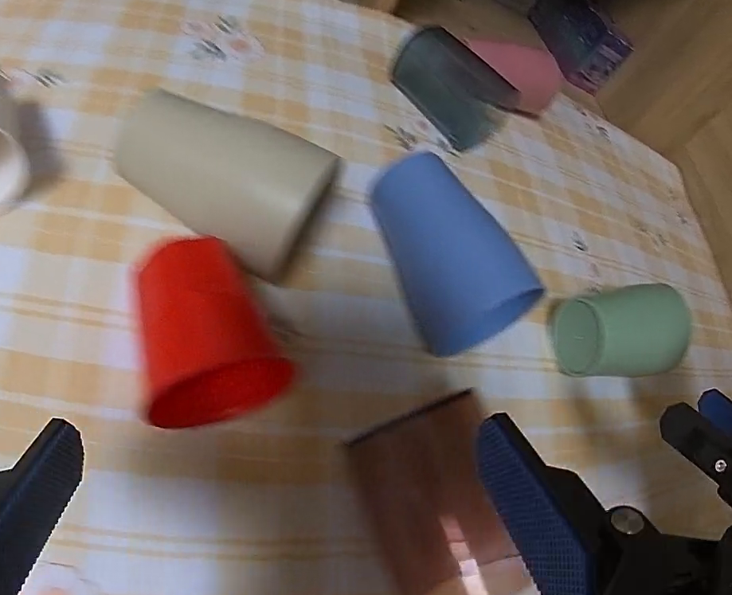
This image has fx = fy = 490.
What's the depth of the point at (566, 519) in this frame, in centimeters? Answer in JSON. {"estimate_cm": 7.7}
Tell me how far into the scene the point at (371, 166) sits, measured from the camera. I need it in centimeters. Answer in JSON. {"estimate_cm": 33.5}
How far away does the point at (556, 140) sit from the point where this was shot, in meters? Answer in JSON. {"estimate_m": 0.491}
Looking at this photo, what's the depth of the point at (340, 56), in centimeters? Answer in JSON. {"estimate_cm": 38.7}
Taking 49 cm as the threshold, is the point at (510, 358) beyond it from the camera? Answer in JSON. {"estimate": false}
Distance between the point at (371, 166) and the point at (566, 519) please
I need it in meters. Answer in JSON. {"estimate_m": 0.291}
